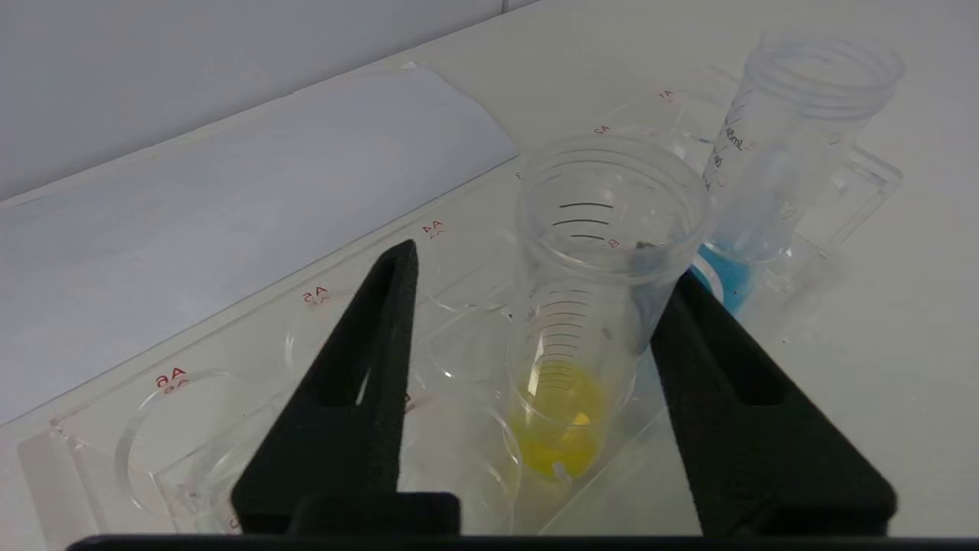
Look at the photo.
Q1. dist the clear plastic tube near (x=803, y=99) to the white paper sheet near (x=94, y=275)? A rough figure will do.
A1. roughly 25cm

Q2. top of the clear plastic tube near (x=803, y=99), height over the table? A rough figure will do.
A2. roughly 12cm

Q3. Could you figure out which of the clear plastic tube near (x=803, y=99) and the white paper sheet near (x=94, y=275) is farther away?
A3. the white paper sheet

